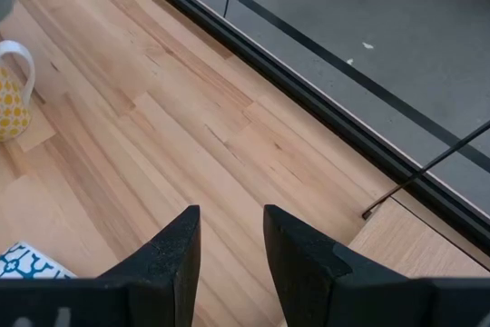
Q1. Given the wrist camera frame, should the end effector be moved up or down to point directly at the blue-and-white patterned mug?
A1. Down.

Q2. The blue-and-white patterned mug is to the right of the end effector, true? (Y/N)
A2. N.

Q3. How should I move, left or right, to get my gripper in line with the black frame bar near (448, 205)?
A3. Right.

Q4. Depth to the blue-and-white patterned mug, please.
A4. 0.215m.

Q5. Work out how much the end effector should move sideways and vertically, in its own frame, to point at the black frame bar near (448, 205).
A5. Right: 0.232m; down: 0.085m.

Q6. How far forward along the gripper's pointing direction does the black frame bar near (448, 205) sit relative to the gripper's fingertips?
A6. 0.166m.

